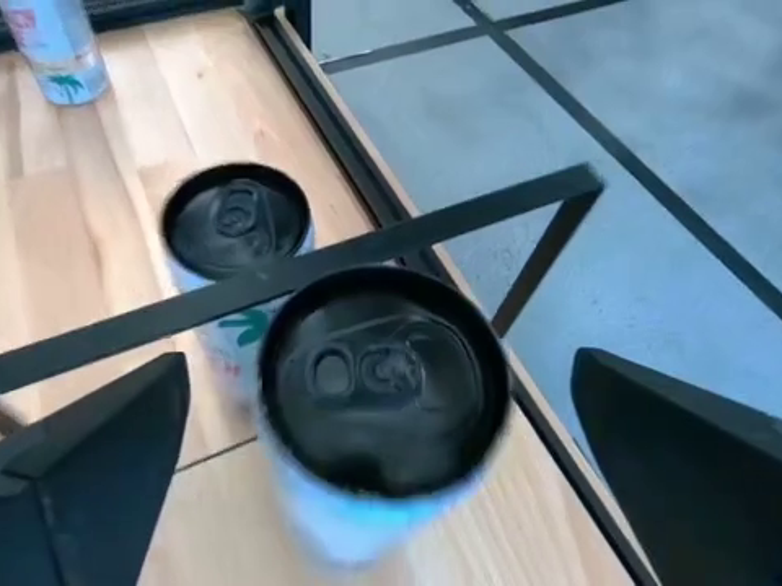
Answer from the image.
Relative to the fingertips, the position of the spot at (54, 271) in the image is higher.
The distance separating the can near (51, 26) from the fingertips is 413 mm.
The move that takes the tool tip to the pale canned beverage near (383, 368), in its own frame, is 2 mm right, 1 mm up and 4 mm forward.
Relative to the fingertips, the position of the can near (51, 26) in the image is higher.
